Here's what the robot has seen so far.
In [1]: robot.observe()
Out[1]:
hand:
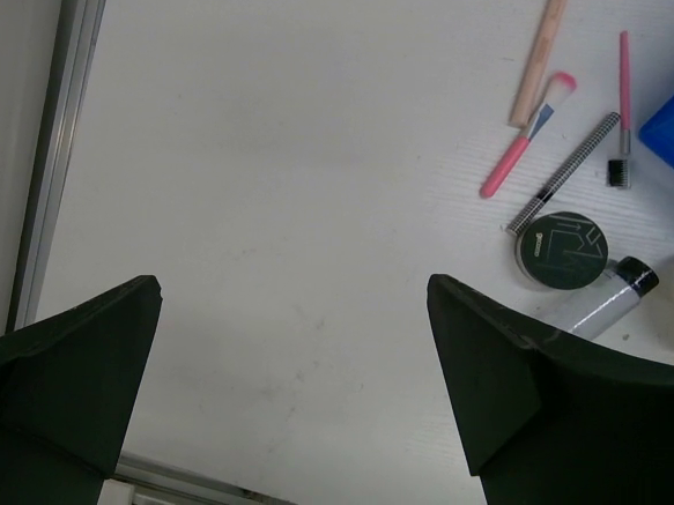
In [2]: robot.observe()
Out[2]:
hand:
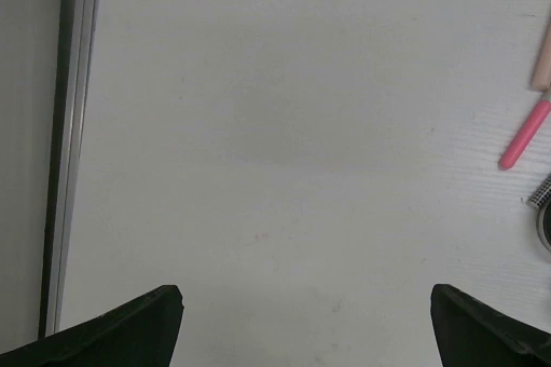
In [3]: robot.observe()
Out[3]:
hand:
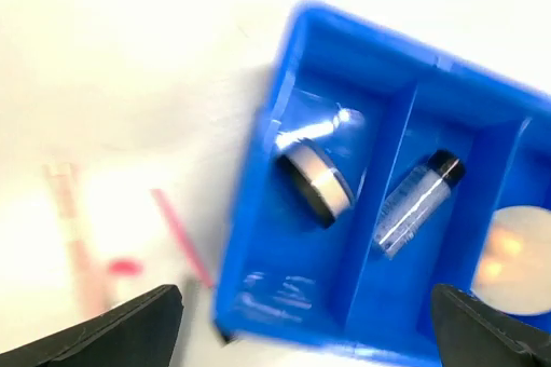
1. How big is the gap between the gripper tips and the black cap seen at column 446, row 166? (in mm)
213
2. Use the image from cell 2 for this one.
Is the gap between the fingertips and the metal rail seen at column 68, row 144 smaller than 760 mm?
Yep.
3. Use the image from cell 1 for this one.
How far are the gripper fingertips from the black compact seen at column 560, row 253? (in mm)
288
